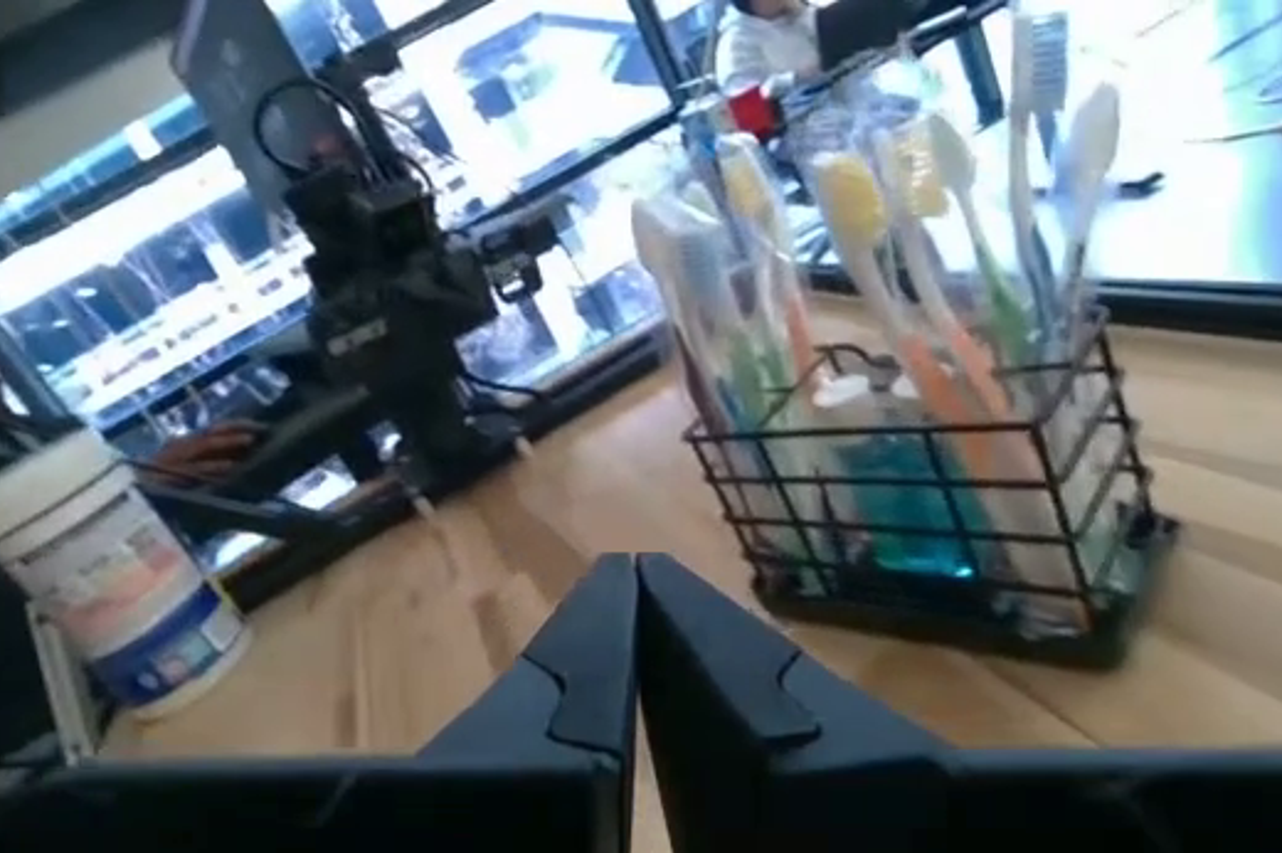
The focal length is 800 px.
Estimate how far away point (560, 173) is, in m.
3.791
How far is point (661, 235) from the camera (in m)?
0.315
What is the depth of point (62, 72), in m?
3.113
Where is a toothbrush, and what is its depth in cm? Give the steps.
Position in the image: (950, 149)
Edge pixels: (938, 115), (1023, 359)
Size in pixels = sqrt((1023 - 938)**2 + (359 - 115)**2) = 258 px
Real size ~ 8.1 cm
Distance = focal length * real size / size in pixels = 800 * 8.1 / 258 = 25.1 cm
